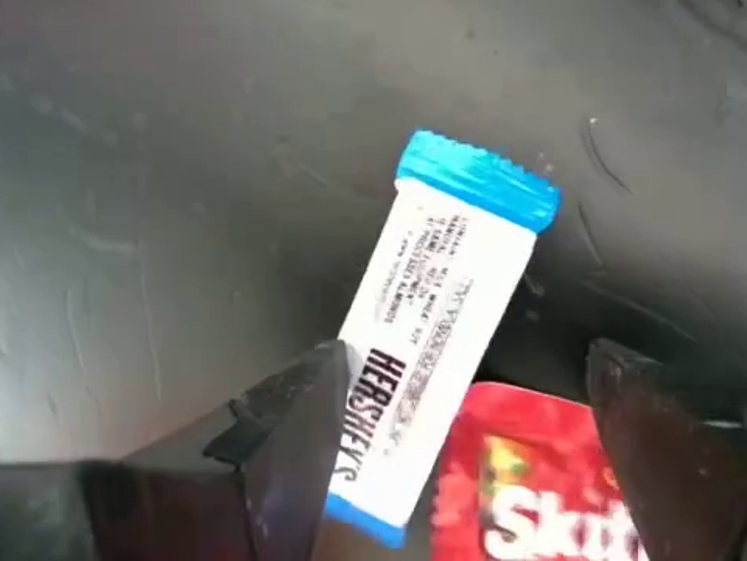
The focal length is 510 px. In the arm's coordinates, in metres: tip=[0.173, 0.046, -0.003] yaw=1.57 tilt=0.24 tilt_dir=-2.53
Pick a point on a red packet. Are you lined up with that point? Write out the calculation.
Red packet: pixel (528, 477)
Going straight down, the gripper lands at: (473, 363)
Gap right in the picture: about 0.013 m
Gap up in the picture: about -0.026 m
Picture right, in the arm's axes = (cos(yaw), sin(yaw)) = (cos(1.57), sin(1.57)) = (0.001, 1.000)
Picture up, in the arm's axes = (-sin(yaw), cos(yaw)) = (-1.000, 0.001)
Move = gap right * picture right + gap up * picture up = 0.013 * (0.001, 1.000) + (-0.026) * (-1.000, 0.001) = (0.026, 0.013) m
New position = tip + move = (0.173, 0.046) + (0.026, 0.013) = (0.199, 0.059) m
Distance to move = sqrt(0.026^2 + 0.013^2) = 0.029 m
Lined up (within 0.02 m)? 0.029 >= 0.02, so no
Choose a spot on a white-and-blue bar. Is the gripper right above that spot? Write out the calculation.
White-and-blue bar: pixel (434, 318)
Going straight down, the gripper lands at: (473, 363)
Gap right in the picture: about -0.008 m
Gap up in the picture: about 0.011 m
Picture right, in the arm's axes = (cos(yaw), sin(yaw)) = (cos(1.57), sin(1.57)) = (0.001, 1.000)
Picture up, in the arm's axes = (-sin(yaw), cos(yaw)) = (-1.000, 0.001)
Move = gap right * picture right + gap up * picture up = -0.008 * (0.001, 1.000) + 0.011 * (-1.000, 0.001) = (-0.011, -0.008) m
New position = tip + move = (0.173, 0.046) + (-0.011, -0.008) = (0.162, 0.038) m
Distance to move = sqrt((-0.011)^2 + (-0.008)^2) = 0.014 m
Lined up (within 0.02 m)? 0.014 < 0.02, so yes
